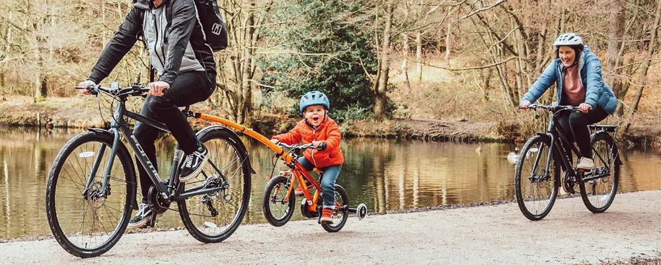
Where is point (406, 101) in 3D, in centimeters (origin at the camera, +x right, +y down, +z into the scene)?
(315, -128, 3198)

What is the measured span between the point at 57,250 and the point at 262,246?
1.36 meters

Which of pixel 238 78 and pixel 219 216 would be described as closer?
pixel 219 216

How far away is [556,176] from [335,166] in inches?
91.5

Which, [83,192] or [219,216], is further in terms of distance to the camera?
[219,216]

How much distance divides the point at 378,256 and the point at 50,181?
2.12 m

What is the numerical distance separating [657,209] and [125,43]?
5604 mm

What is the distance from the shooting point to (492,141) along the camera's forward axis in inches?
1007

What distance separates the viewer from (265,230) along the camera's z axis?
20.7 feet

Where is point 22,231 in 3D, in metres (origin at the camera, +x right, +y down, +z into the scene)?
(-3.34, 1.07, 8.35)

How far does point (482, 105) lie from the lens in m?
28.2

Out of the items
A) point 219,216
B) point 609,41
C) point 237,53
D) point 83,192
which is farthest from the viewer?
point 237,53

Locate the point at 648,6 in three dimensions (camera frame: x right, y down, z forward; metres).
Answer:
(9.32, -3.67, 22.50)

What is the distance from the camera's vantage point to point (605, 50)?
23.0 m

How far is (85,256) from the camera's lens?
185 inches

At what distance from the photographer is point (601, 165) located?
25.5 feet

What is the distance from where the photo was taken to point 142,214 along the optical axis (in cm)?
515

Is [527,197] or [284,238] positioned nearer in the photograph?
[284,238]

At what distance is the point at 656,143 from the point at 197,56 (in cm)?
2152

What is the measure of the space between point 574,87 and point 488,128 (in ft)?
62.7

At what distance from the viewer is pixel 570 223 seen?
22.8 ft

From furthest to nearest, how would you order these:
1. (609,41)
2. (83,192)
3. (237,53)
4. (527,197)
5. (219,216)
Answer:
(237,53) > (609,41) > (527,197) > (219,216) > (83,192)

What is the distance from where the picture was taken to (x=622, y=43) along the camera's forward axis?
2178 cm
